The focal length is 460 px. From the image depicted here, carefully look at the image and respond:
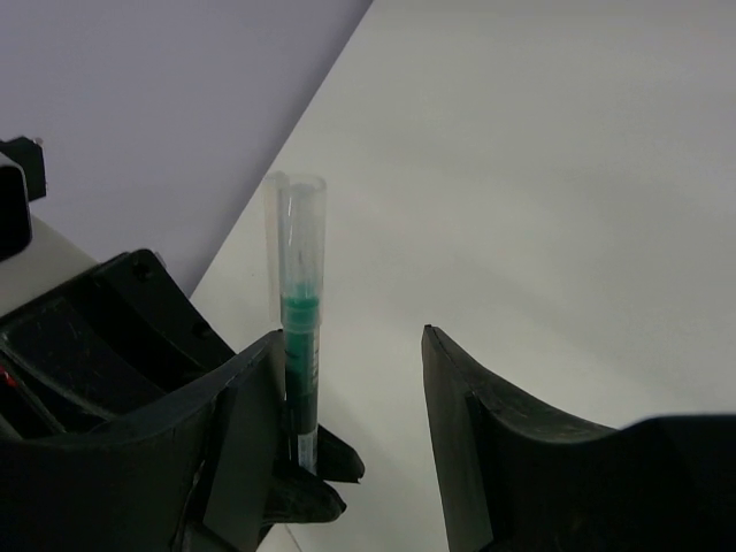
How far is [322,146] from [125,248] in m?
0.299

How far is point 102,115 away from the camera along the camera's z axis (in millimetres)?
526

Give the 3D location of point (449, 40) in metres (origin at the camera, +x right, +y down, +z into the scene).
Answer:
(0.086, -0.261, 0.495)

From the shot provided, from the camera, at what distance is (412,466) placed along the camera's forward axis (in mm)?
349

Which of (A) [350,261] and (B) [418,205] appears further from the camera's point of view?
(A) [350,261]

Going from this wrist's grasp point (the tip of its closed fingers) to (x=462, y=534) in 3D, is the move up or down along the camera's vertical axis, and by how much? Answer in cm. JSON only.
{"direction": "down", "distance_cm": 2.8}

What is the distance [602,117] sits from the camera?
1.143ft

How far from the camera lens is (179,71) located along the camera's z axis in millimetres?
550

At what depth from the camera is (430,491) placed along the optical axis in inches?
13.10

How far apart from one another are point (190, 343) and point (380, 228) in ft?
1.011

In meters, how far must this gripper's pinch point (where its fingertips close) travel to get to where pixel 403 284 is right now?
0.272

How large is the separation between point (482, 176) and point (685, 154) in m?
0.152

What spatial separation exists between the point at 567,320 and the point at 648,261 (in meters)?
0.063

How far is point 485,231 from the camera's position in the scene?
0.381 m

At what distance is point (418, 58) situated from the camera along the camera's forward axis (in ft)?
1.704

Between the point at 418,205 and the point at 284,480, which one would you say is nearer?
the point at 284,480

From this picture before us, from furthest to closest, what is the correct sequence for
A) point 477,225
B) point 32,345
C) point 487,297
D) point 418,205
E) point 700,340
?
point 418,205
point 477,225
point 487,297
point 700,340
point 32,345

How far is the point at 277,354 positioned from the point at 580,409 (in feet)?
0.773

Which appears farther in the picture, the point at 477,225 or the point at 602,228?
the point at 477,225

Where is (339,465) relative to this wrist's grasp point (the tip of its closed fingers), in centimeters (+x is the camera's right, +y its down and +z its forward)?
(-0.6, 4.7, 1.2)

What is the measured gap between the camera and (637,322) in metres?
0.285

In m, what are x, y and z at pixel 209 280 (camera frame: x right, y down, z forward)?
(-0.228, 0.001, 0.646)

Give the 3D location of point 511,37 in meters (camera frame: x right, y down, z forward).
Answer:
(0.137, -0.235, 0.438)

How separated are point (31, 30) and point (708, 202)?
622mm

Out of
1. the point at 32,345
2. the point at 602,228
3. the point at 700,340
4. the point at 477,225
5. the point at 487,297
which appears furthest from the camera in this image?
the point at 477,225

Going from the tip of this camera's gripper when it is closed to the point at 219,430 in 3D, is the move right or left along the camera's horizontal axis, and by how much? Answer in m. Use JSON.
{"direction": "left", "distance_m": 0.022}

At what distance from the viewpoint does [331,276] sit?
484 mm
